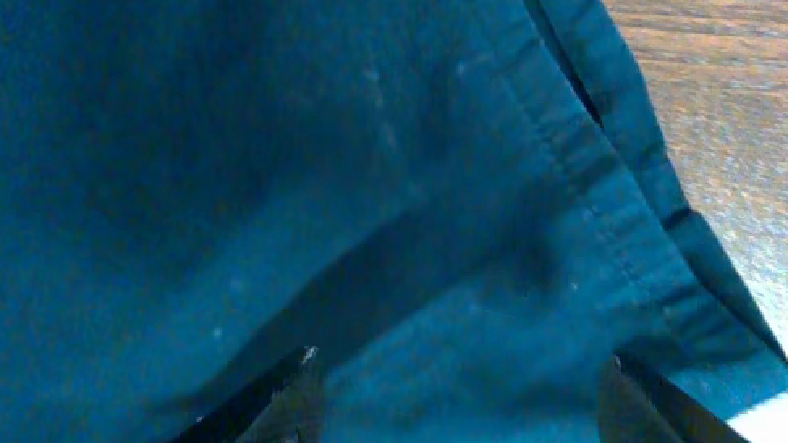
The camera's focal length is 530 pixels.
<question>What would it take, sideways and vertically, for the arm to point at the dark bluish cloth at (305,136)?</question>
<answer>44 mm left; 21 mm up</answer>
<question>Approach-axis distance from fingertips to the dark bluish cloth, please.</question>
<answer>Approximately 69 mm</answer>
